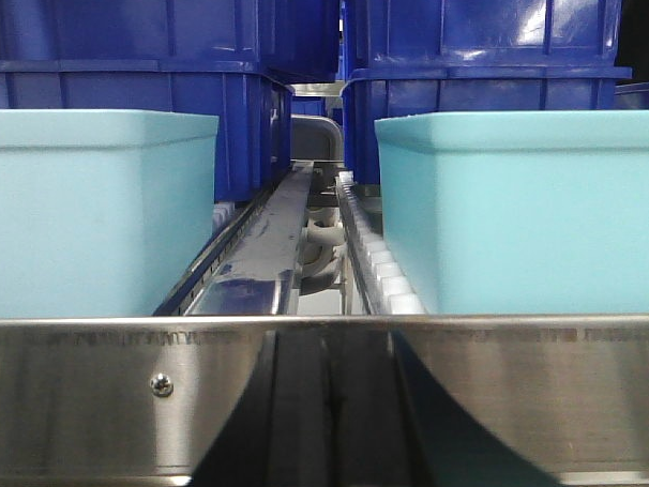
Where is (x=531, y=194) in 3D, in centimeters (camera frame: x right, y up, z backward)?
(10.0, 2.4, -25.6)

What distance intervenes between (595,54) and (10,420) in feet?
2.23

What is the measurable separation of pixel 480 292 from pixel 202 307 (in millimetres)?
142

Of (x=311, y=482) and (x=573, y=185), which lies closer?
(x=311, y=482)

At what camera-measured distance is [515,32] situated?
64.1cm

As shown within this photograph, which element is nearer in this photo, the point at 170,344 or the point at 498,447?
the point at 498,447

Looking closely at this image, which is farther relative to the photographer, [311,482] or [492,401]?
[492,401]

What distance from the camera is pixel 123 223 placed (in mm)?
265

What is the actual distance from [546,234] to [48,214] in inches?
9.51

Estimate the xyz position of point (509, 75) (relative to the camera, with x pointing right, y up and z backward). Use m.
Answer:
(0.223, 0.203, -0.634)

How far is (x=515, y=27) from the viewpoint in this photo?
64.0 cm

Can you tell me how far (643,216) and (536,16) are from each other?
1.552 feet

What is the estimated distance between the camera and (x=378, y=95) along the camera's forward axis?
0.65 metres

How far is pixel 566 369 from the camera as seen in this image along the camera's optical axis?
9.84 inches

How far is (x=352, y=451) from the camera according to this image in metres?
0.08

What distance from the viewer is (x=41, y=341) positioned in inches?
9.47

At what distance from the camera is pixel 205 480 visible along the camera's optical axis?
70mm

